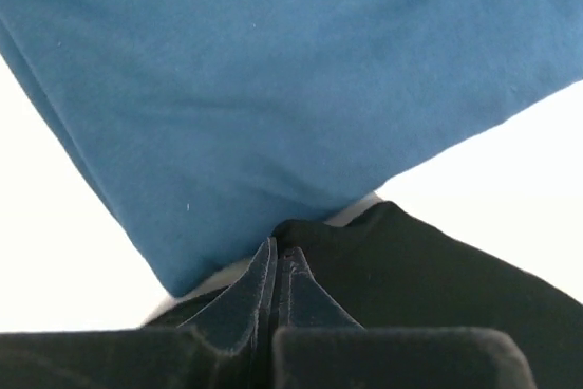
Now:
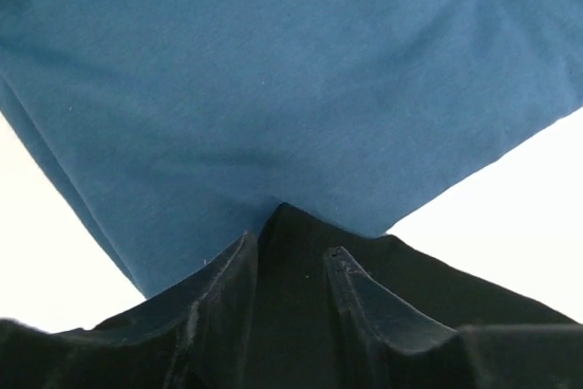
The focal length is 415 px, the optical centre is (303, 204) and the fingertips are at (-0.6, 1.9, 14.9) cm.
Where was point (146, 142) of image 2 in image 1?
[133, 82]
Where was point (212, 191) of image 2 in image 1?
[199, 136]
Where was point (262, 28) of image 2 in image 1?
out of view
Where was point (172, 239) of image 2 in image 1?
[158, 182]
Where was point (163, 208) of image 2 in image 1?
[149, 151]
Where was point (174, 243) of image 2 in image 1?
[160, 186]
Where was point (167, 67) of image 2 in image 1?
[156, 4]
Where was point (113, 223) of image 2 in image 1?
[100, 163]
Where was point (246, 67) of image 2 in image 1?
[237, 7]
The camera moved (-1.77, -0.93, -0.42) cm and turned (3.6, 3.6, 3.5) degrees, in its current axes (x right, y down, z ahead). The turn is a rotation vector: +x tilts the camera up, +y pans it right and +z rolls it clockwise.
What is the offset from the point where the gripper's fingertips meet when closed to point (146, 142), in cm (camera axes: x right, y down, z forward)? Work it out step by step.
Same point in image 1: (133, 82)
Lens distortion: small
With the camera's turn undone = (133, 82) rotated by (-3.6, -3.6, -3.5) degrees = (98, 118)
Parallax in x = 98 - 146 = -48 px
Pixels from centre = 98 - 303 = -205 px
Depth = (focal length * move right - pixels from centre * move ahead) / parallax = (415 * (-1.77) - (-205) * (-0.42)) / (-48) = (-734.55 - 86.1) / (-48) = -820.65 / (-48) = 17.1 cm
Right of the camera = (x - centre x) * depth / focal length = (146 - 303) * 17.1 / 415 = -6.5 cm
Down from the camera = (y - centre y) * depth / focal length = (142 - 204) * 17.1 / 415 = -2.6 cm
From the fingertips = (right, down, depth) - fingertips = (-6.5, -2.6, 17.1) - (-0.6, 1.9, 14.9) = (-5.9, -4.5, 2.2) cm
Between the fingers? no
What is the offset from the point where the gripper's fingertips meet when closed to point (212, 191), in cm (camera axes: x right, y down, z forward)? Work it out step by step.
Same point in image 1: (199, 136)
Lens distortion: small
With the camera's turn undone = (199, 136) rotated by (-3.6, -3.6, -3.5) degrees = (169, 169)
Parallax in x = 169 - 212 = -43 px
Pixels from centre = 169 - 303 = -134 px
Depth = (focal length * move right - pixels from centre * move ahead) / parallax = (415 * (-1.77) - (-134) * (-0.42)) / (-43) = (-734.55 - 56.28) / (-43) = -790.83 / (-43) = 18.4 cm
Right of the camera = (x - centre x) * depth / focal length = (212 - 303) * 18.4 / 415 = -4.0 cm
Down from the camera = (y - centre y) * depth / focal length = (191 - 204) * 18.4 / 415 = -0.6 cm
From the fingertips = (right, down, depth) - fingertips = (-4.0, -0.6, 18.4) - (-0.6, 1.9, 14.9) = (-3.4, -2.5, 3.5) cm
Between the fingers? no
